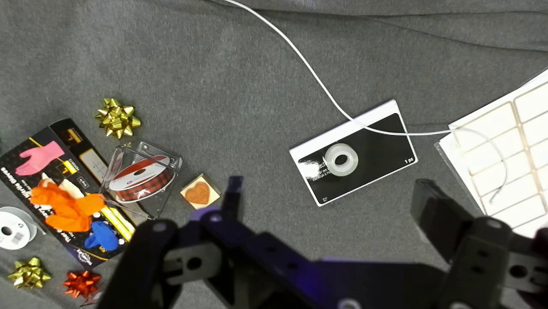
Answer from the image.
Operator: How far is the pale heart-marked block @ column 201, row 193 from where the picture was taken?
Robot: 21.9 inches.
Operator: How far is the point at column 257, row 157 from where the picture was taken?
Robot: 22.0 inches.
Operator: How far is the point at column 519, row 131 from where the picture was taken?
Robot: 21.2 inches.
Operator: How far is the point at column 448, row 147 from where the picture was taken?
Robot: 21.6 inches.
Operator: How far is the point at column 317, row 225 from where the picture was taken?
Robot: 23.8 inches.
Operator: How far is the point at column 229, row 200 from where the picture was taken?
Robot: 5.2 inches.
